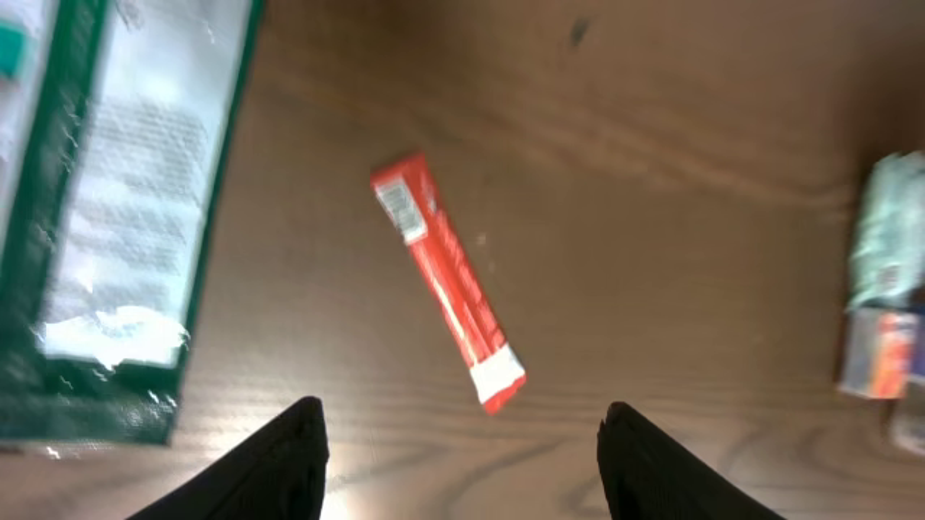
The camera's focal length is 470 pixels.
### In which direction and by how much should the end effector translate sideways to align with the mint pouch near (x=149, y=57)? Measure in centimeters.
left: 13.9 cm

### how far is the white barcode label near (x=393, y=194) in front of gripper along the direction its pointing
Measure in centimeters.
17.4 cm

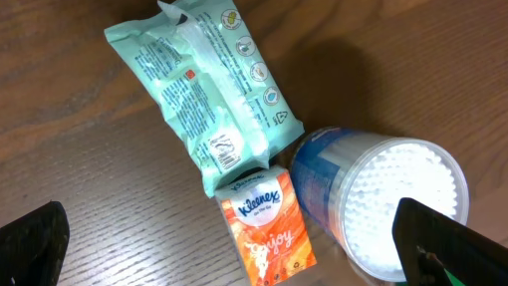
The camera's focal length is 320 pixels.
### In which direction and by how much should the end effector translate sideways to align with the orange Kleenex pack near (x=258, y=198)? Measure in centimeters.
right: 2.2 cm

### how far is the orange Kleenex pack near (x=258, y=198) in front of gripper along the direction its pointing
Measure in centimeters.
9.9 cm

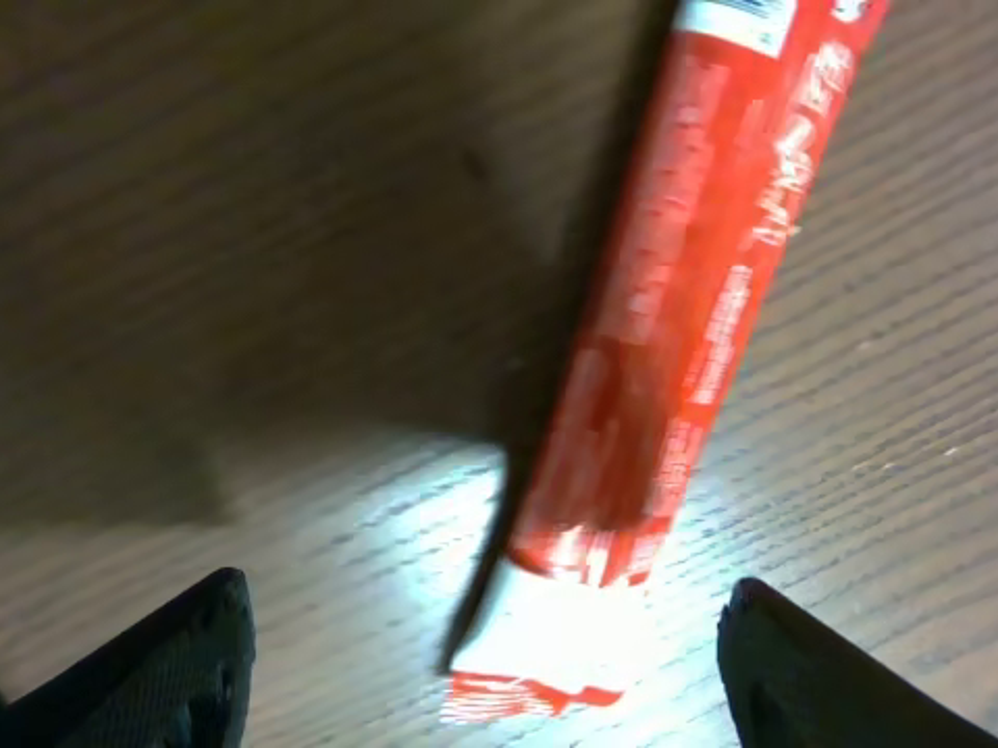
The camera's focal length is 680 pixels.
### In which direction and by how much should the end effector translate sideways to align with the red packet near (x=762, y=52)? Measure in centimeters.
right: 3.8 cm

### how far is the red packet in front of gripper along the direction its pointing
Measure in centimeters.
3.1 cm

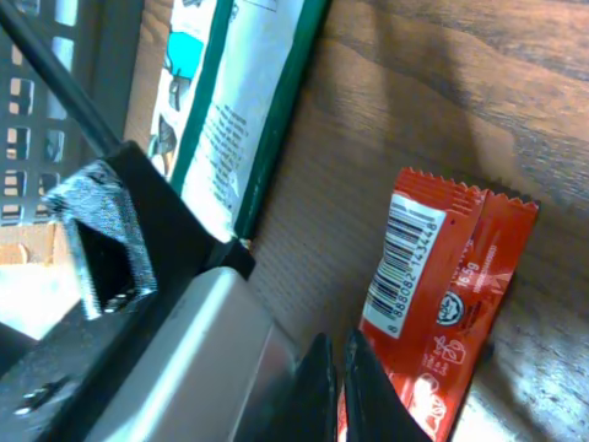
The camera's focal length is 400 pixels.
### In which direction and by how much should the end effector translate sideways to align with the mint wipes pack near (x=233, y=60)? Measure in centimeters.
left: 4.2 cm

### how far is the mint wipes pack near (x=233, y=60) in front of gripper along the direction its pointing
Measure in centimeters.
10.6 cm

